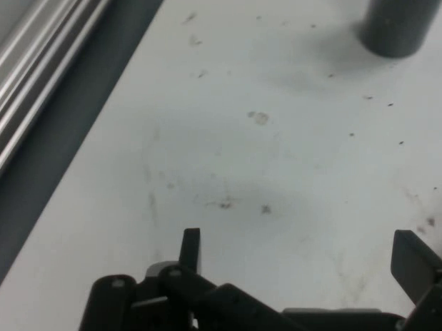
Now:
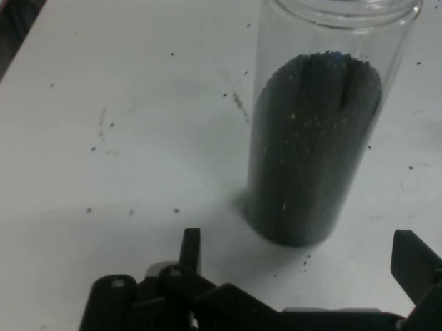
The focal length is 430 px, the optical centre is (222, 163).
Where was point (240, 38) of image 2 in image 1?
out of view
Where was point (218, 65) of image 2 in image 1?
out of view
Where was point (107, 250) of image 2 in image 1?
[265, 42]
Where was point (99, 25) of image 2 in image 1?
out of view
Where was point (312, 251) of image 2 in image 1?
[396, 62]
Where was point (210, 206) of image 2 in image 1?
[333, 27]
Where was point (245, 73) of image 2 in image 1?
out of view
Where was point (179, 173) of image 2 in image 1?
[316, 5]
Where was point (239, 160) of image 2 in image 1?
[360, 3]
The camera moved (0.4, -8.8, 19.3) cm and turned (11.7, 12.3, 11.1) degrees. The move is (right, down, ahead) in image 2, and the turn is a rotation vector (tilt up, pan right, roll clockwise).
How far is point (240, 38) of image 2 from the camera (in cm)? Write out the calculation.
In image 1: out of view, so can't triangulate
Depth by eye ≈ 44.0 cm
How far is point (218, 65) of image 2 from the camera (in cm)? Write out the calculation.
In image 1: out of view, so can't triangulate
Depth by eye ≈ 41.1 cm
